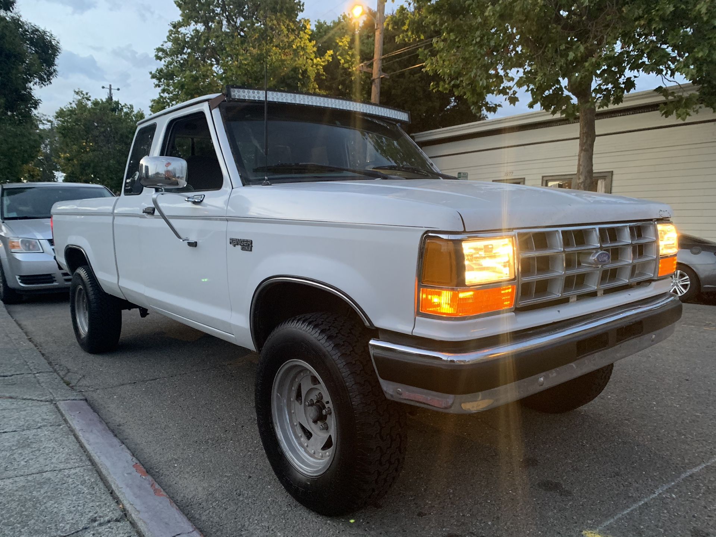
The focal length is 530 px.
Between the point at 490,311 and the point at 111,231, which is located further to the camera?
the point at 111,231

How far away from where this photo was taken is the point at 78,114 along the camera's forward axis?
3008cm

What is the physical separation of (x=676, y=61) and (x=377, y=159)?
777 cm

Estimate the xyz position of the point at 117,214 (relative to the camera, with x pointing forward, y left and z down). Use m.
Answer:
(4.24, 1.92, -0.43)

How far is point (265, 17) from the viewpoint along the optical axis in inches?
1005

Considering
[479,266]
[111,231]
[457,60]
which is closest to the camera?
[479,266]

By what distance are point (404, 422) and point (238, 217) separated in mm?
1386

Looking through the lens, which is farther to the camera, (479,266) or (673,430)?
(673,430)

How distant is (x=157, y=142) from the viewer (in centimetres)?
402

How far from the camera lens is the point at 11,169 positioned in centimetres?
1867

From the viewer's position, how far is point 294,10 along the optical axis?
88.0 ft

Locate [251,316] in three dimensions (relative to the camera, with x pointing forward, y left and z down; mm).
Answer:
(2805, 560, 251)

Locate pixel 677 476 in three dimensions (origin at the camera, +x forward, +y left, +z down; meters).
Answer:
(2.74, -1.65, 1.07)

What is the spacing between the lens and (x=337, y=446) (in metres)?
2.22

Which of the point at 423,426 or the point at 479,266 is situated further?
the point at 423,426

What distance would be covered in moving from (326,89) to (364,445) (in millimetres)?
28266

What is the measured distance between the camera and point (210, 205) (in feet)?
10.1

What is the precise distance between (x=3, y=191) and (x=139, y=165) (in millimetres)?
5987

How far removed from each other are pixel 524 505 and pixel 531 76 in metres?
9.62

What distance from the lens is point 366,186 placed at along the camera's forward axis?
261 cm

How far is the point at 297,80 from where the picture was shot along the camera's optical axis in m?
22.8

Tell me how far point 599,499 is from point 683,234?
744 cm

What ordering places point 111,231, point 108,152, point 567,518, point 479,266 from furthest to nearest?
point 108,152
point 111,231
point 567,518
point 479,266
